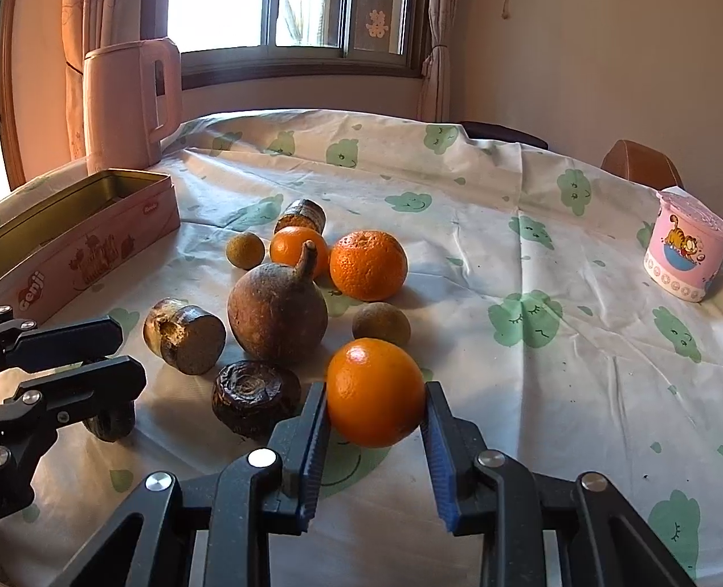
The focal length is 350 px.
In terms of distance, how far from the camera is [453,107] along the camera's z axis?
2.215m

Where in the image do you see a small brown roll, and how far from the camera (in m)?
(302,216), 0.235 m

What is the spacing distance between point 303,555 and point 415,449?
0.063 meters

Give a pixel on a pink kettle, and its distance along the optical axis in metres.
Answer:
(133, 99), 0.382 metres

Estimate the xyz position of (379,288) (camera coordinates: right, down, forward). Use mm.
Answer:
(10, -3, 199)

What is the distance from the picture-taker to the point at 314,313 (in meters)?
0.155

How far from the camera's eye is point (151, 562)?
0.041 m

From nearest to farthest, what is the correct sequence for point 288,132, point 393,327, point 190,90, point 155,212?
point 393,327 < point 155,212 < point 288,132 < point 190,90

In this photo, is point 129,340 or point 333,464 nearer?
point 333,464

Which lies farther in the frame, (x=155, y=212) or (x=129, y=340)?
(x=155, y=212)

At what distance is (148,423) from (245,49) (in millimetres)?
1558

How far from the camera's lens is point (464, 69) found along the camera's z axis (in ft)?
6.898

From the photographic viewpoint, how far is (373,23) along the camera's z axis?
5.462 feet

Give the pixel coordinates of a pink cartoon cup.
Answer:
[688, 250]

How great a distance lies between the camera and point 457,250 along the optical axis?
0.265m

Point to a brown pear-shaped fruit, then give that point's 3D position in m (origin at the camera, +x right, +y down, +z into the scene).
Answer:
(278, 316), at (-0.035, 0.010, 0.145)

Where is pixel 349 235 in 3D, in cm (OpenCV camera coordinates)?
(-0.7, -3.5, 21.1)

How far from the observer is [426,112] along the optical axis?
7.002ft

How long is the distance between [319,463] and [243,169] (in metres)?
0.393

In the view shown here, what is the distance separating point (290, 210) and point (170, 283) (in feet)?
0.327

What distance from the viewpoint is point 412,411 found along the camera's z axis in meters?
0.102
